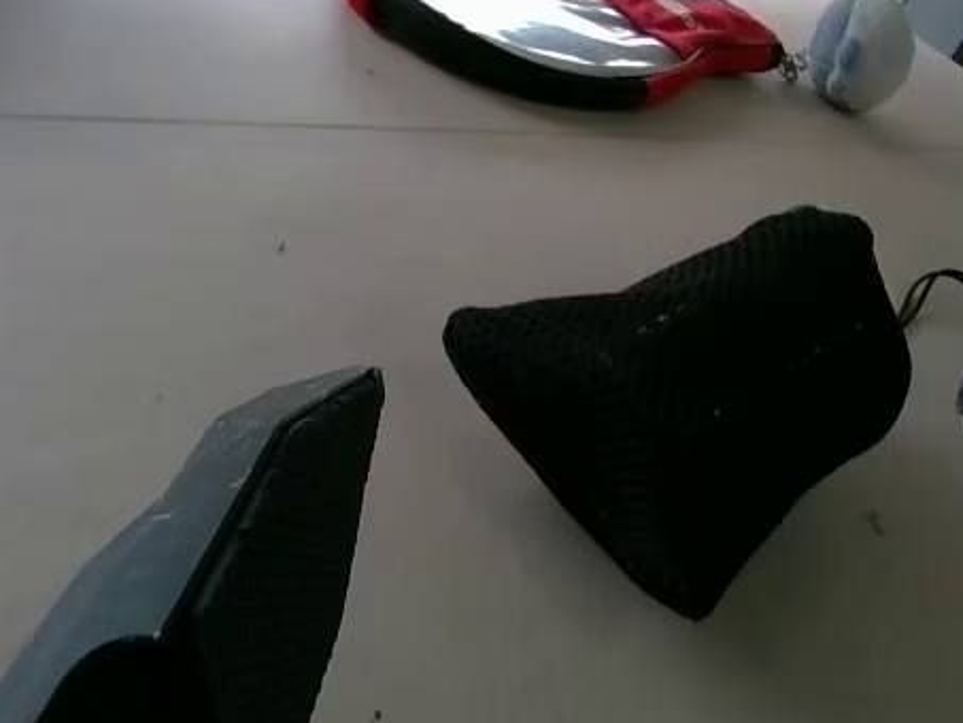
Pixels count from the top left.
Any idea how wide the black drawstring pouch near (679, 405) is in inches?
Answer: It's about 2.7 inches across.
